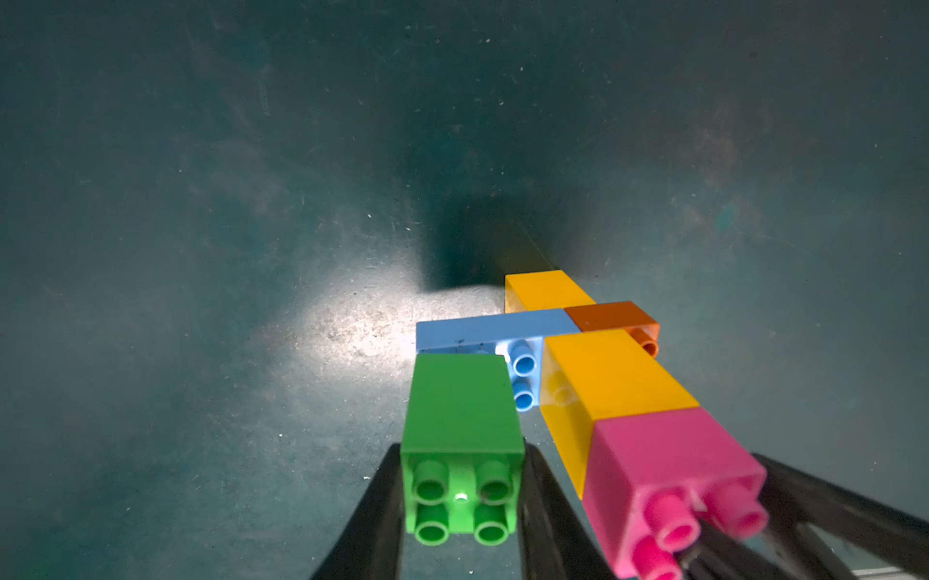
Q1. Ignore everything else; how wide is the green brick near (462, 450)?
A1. 0.031 meters.

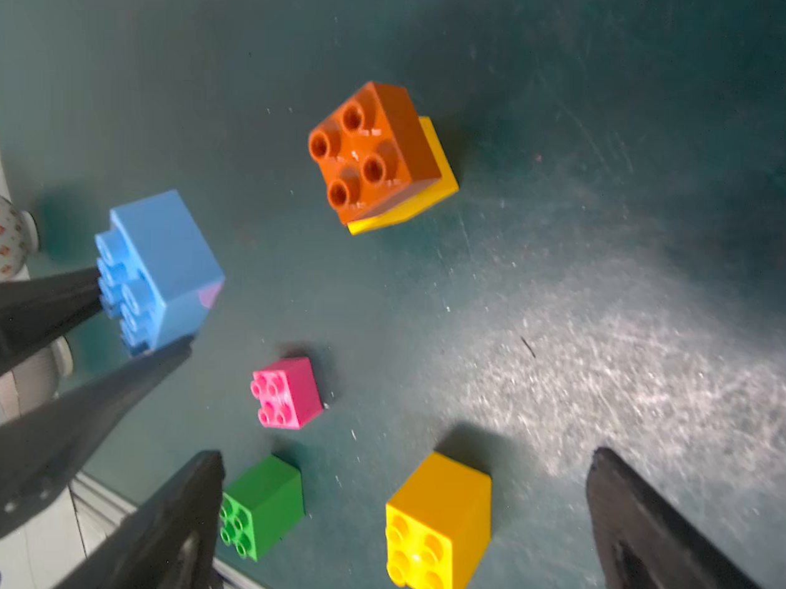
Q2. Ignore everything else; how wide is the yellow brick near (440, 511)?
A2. 0.048 meters.

